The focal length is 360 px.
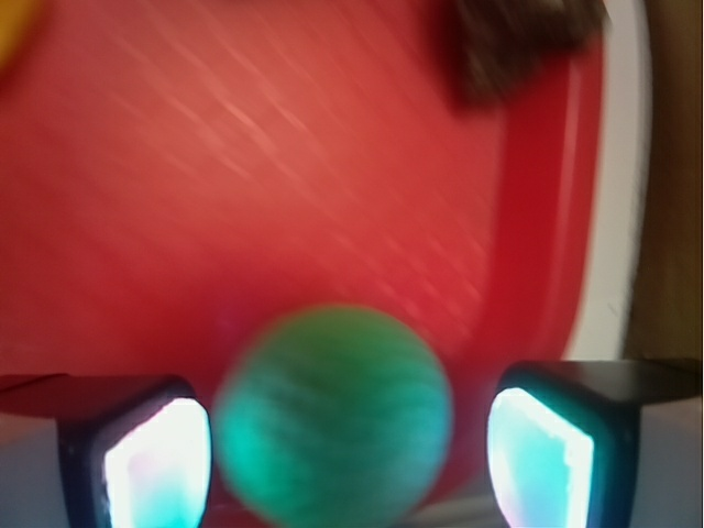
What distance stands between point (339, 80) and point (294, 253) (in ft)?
0.135

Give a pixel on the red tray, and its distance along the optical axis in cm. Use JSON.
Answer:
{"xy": [275, 198], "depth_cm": 8.1}

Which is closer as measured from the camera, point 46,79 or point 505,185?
point 46,79

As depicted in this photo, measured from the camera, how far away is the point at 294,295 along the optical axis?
8.5cm

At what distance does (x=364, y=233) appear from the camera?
87mm

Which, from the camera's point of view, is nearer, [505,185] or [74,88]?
[74,88]

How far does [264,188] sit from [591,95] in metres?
0.079

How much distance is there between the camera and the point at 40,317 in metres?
0.072

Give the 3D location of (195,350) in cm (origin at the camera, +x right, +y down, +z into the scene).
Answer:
(-3.1, 1.8, 8.1)

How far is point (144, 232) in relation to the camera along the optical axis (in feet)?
0.248

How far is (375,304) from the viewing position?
0.090 metres

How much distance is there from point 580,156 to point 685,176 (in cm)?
5.7

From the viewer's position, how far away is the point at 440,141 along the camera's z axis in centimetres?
8.9

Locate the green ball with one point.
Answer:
(329, 414)

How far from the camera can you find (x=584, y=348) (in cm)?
11.3

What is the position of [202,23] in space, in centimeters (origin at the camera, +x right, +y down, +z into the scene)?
(-2.8, -5.3, 7.4)

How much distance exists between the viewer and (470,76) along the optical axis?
79 mm

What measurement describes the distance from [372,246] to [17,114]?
0.267ft
